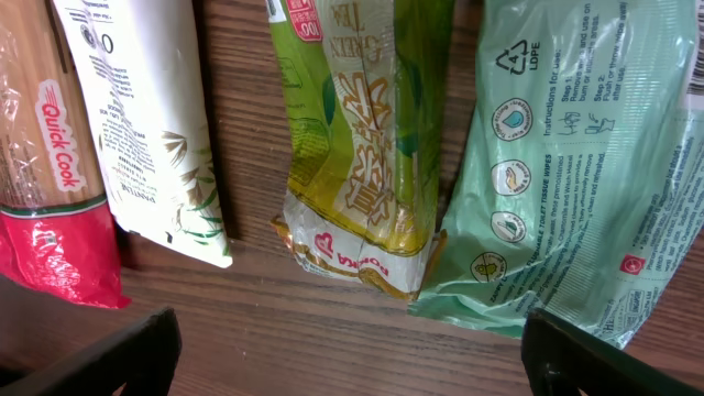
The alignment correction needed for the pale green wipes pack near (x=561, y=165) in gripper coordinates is 0.06 m to the right and 0.04 m up.
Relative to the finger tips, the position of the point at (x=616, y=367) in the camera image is lower.
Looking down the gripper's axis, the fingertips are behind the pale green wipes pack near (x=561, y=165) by 0.03 m.
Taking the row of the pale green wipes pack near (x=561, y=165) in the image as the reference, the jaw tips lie below it.
